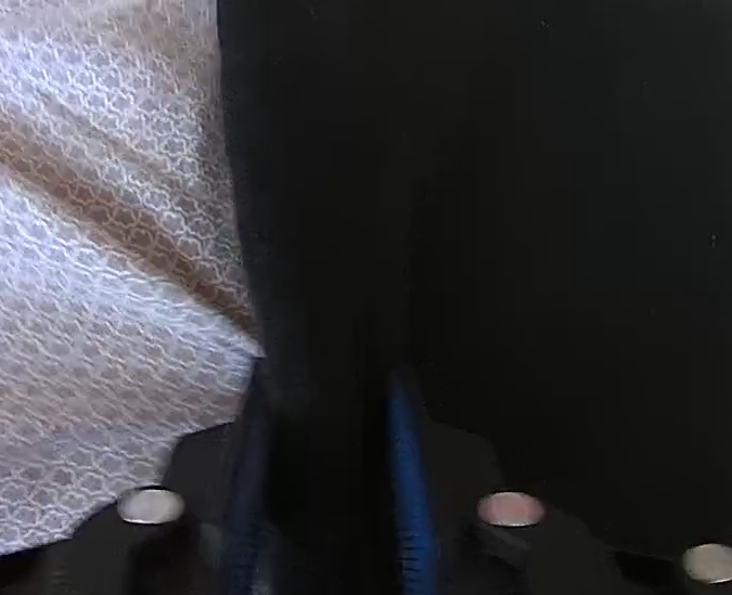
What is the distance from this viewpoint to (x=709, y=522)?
12.8 centimetres

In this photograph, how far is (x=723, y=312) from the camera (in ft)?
0.490

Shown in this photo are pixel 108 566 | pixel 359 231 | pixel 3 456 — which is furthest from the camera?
pixel 359 231

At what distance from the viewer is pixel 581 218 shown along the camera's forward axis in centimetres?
14.9

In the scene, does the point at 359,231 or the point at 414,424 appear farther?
the point at 359,231

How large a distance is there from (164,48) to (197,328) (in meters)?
0.067

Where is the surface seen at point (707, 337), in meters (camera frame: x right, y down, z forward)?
(0.082, 0.011, 0.145)

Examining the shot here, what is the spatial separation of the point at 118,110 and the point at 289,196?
0.047m

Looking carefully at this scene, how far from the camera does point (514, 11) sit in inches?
6.77

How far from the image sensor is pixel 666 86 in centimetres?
17.9

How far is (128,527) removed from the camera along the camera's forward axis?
0.246 feet

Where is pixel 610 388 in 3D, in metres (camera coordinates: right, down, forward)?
(0.052, 0.020, 0.135)

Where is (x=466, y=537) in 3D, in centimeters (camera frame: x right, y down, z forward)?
(1.3, 3.0, 8.0)

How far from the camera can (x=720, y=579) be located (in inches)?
2.68

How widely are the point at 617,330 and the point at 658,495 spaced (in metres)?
0.038

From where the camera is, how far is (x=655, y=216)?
0.155 metres

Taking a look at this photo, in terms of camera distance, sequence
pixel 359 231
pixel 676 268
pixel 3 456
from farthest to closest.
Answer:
pixel 676 268
pixel 359 231
pixel 3 456

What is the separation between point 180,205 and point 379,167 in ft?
0.132

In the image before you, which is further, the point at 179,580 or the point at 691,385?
the point at 691,385

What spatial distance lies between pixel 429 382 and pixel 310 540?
0.037m

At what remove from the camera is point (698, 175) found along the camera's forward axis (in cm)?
16.6
